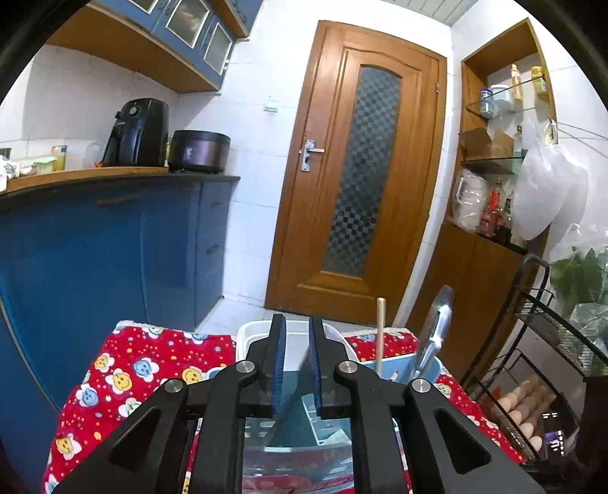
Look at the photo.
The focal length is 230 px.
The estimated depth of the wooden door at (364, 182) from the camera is 123cm.
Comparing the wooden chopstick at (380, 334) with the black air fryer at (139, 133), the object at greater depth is the black air fryer.
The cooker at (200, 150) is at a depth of 94cm.
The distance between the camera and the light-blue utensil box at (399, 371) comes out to 18cm.
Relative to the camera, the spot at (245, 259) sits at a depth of 143cm.
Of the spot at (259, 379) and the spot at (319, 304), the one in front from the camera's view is the spot at (259, 379).
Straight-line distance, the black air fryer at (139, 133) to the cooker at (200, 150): 36cm.
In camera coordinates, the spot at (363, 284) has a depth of 141cm.
